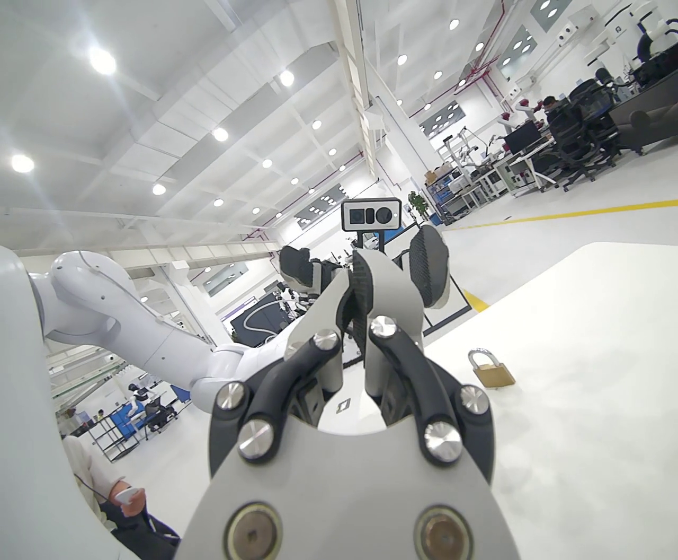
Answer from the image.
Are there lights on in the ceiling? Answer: Yes, many are on.
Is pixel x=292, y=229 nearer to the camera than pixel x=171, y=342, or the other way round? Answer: pixel x=171, y=342
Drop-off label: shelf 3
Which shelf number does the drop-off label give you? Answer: Shelf 3
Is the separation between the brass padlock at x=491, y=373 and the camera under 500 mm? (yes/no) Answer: yes
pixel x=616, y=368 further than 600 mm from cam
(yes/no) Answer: no
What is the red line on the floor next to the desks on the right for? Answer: The line on the floor there is yellow, not red, and I can't tell for certain what it's for.
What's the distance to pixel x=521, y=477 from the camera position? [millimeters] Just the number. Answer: 223
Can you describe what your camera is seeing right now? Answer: My gripper is over a white table with a padlock on it, in a large, bright workspace with robot arms, desks and office chairs in the background.
